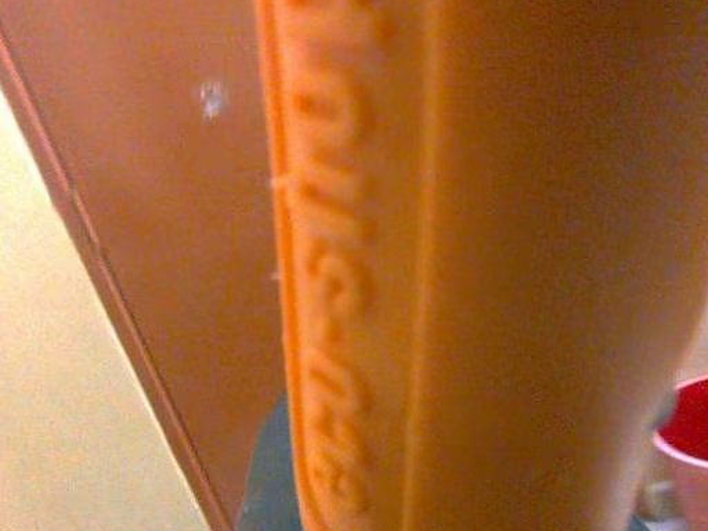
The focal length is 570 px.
Say the depth of the point at (105, 289). Use cm. No need to be exact.
94 cm.
Say the depth of the orange broom handle at (466, 268). Use cm. No need to be exact.
5 cm.
Say the depth of the point at (10, 0). Use cm. No need to be exact.
83 cm.
Say the depth of the point at (58, 162). Use cm. No need to be exact.
89 cm.
